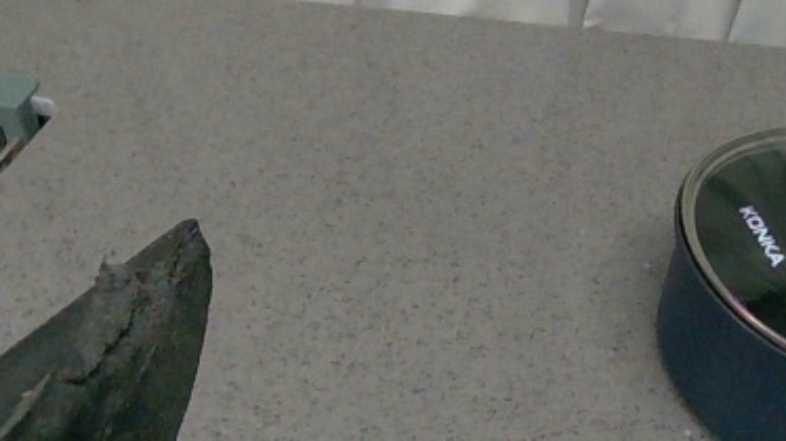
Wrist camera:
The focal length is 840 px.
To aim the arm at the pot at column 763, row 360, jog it 10.8 centimeters right and 19.7 centimeters down.
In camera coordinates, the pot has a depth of 34.3 centimeters.
